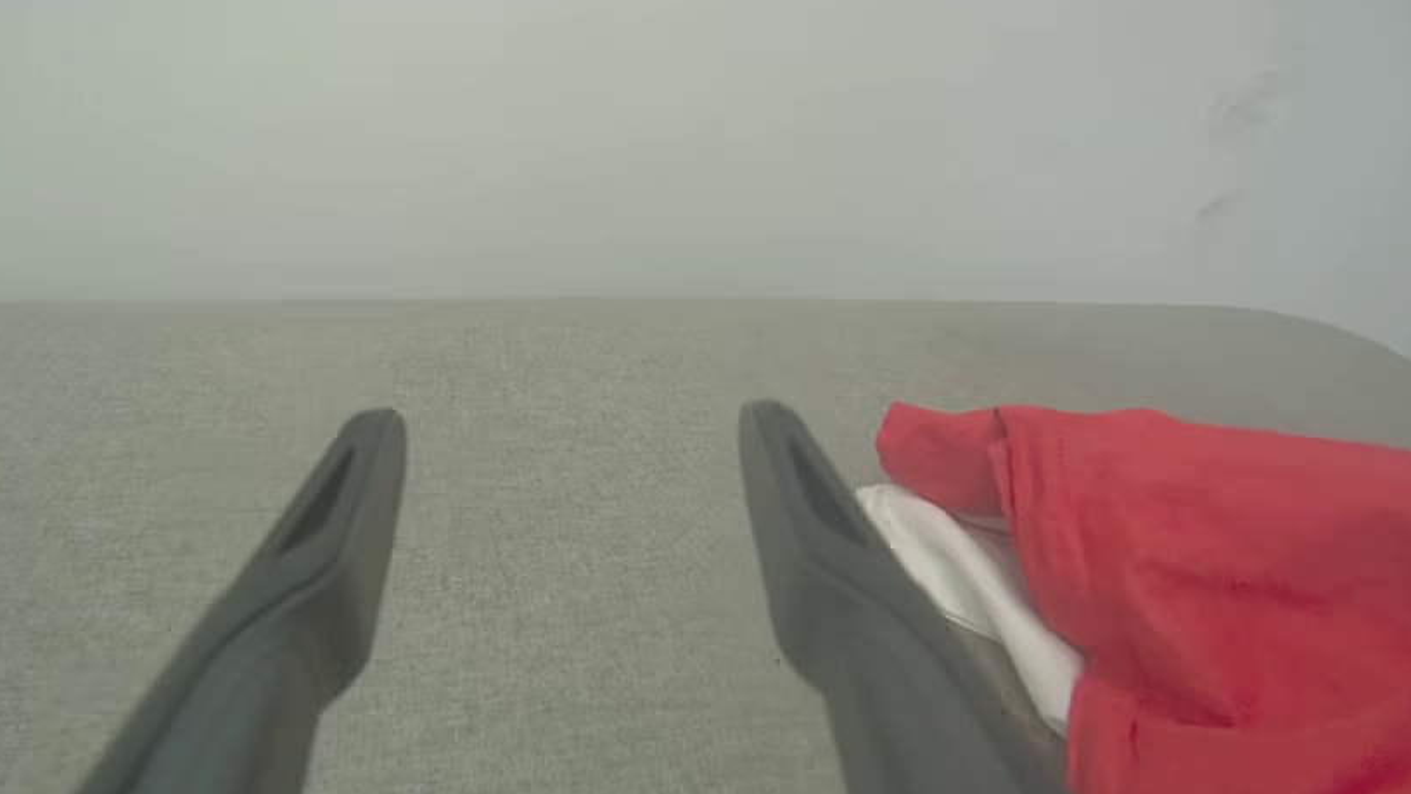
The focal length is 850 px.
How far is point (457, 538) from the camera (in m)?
0.283
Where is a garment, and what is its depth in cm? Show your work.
Position in the image: (955, 557)
Edges: (902, 488), (1073, 686)
Apparent span = √((1073 − 902)² + (686 − 488)²) = 262 px
Physical span ≈ 8.2 cm
Distance = focal length × physical span ÷ apparent span = 850 × 8.2 ÷ 262 = 26.6 cm
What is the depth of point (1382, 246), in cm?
83.8
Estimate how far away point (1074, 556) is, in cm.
23.7
